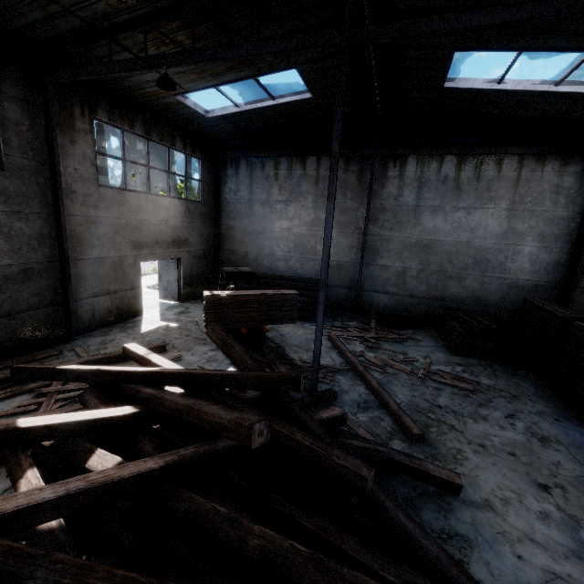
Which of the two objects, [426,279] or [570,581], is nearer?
[570,581]

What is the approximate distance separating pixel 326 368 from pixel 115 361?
586cm

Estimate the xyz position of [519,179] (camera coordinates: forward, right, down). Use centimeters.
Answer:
(1130, 881, -436)

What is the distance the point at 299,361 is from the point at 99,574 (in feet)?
21.4

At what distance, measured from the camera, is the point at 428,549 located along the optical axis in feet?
10.5

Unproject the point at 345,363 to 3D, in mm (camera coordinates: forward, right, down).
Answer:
(8898, 1627, 2183)

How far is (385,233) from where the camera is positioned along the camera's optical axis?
13.2m

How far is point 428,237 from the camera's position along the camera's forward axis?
1271 cm

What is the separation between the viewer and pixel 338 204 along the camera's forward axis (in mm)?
13680

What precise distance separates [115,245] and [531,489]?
12.6 metres

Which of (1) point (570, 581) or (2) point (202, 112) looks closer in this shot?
(1) point (570, 581)

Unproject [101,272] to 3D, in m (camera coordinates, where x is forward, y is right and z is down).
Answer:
(10.02, -6.53, -0.67)

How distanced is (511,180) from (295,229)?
9073 millimetres

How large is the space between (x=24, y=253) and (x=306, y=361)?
8.25 m

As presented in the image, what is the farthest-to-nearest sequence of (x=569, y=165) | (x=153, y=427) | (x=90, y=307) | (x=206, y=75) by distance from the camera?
(x=569, y=165) > (x=90, y=307) > (x=206, y=75) > (x=153, y=427)

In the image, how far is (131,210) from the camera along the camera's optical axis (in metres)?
10.8

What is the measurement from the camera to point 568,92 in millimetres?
8281

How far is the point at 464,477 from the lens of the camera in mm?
4953

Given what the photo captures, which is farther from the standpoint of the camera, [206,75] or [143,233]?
[143,233]

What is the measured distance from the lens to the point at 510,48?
22.7 feet

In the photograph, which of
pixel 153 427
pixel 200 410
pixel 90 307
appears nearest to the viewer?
pixel 200 410

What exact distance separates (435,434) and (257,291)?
5.49m

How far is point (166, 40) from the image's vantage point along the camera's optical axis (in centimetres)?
727
